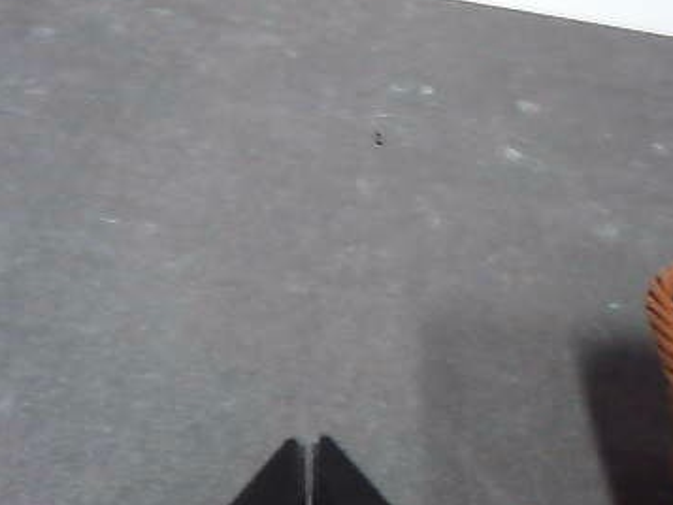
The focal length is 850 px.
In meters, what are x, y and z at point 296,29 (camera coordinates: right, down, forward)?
(-0.029, -0.162, 0.621)

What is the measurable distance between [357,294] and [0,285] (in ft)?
0.471

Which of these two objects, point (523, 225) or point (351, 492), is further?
point (523, 225)

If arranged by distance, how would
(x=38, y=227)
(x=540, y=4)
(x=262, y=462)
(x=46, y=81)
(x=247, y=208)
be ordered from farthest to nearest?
(x=540, y=4), (x=46, y=81), (x=247, y=208), (x=38, y=227), (x=262, y=462)

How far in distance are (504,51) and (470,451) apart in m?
0.423

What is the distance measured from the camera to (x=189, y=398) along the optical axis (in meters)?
0.299

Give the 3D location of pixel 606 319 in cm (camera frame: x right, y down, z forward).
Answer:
(11.9, 3.0, 38.1)

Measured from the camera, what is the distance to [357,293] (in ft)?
1.205

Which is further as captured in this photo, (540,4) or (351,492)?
(540,4)

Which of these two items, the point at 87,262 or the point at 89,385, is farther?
the point at 87,262

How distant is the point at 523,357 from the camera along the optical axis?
34.9 centimetres

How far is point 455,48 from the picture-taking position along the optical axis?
643mm

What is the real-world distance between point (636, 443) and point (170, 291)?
0.617 ft

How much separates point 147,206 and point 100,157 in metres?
0.049

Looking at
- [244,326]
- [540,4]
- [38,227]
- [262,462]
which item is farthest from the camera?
[540,4]

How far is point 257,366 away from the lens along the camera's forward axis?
0.319 m

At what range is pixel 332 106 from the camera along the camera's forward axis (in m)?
0.522

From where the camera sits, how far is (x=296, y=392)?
0.311 meters

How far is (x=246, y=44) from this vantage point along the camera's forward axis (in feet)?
1.905

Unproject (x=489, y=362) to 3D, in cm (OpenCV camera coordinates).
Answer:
(6.1, 4.4, 34.2)

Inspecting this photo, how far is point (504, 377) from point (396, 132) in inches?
8.21

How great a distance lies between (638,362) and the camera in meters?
0.359

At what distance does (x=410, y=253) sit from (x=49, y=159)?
0.592ft
